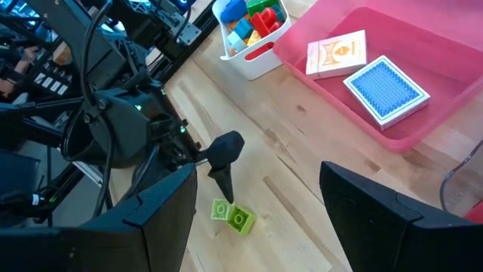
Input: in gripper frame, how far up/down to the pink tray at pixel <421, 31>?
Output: up: 7.1 cm
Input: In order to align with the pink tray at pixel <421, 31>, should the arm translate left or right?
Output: right
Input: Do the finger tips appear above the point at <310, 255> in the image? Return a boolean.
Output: true
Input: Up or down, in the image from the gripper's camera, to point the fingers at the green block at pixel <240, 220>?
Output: down
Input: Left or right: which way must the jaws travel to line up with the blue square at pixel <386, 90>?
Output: right
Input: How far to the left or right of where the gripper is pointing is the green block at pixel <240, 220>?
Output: left: 1.1 cm
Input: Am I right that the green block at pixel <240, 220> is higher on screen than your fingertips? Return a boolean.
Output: false
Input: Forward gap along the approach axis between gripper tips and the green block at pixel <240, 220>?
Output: 21.3 cm
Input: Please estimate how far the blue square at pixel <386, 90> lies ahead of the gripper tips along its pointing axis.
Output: 23.5 cm
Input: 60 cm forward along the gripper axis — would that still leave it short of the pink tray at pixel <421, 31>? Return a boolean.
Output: false
